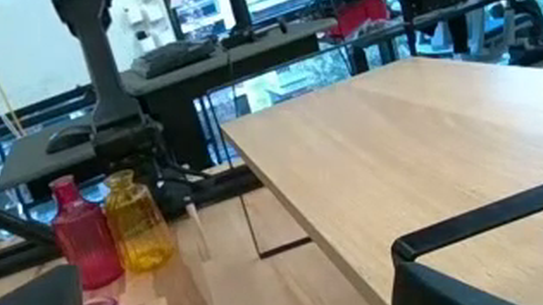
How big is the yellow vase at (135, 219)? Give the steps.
Physical size ~ 11.4 cm
Edges: (119, 173), (153, 267)
Size in pixels = sqrt((153 - 119)**2 + (267 - 173)**2) = 100 px
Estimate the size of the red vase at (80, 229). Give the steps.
Physical size ~ 13.2 cm
Edges: (62, 179), (101, 285)
Size in pixels = sqrt((101 - 62)**2 + (285 - 179)**2) = 113 px
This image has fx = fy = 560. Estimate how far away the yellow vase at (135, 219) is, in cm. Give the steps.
Depth = focal length * physical size / size in pixels = 560 * 11.4 / 100 = 63.8 cm
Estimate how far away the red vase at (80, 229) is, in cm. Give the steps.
Depth = focal length * physical size / size in pixels = 560 * 13.2 / 113 = 65.4 cm
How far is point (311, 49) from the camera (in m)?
1.226
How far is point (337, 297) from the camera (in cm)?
46.5
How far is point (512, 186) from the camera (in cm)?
22.7
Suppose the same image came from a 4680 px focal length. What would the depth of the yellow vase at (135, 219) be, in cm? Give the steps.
Depth = focal length * physical size / size in pixels = 4680 * 11.4 / 100 = 533.5 cm
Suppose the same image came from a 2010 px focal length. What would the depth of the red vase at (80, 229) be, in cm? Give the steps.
Depth = focal length * physical size / size in pixels = 2010 * 13.2 / 113 = 234.8 cm
